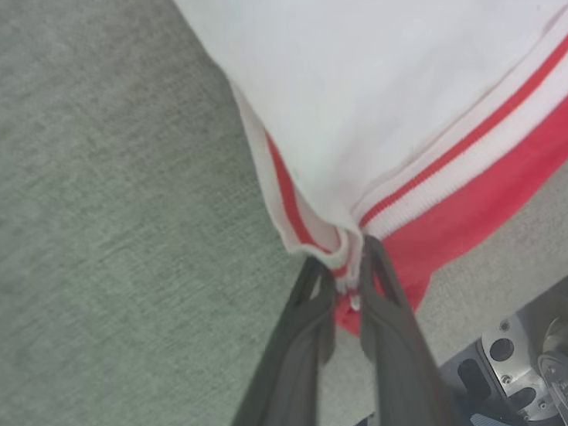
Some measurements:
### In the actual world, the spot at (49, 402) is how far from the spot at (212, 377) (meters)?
0.041m

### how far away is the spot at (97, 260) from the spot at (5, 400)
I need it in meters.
0.047m

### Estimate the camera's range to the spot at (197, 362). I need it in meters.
0.111m

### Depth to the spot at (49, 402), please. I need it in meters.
0.110m

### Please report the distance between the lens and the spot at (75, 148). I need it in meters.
0.094m

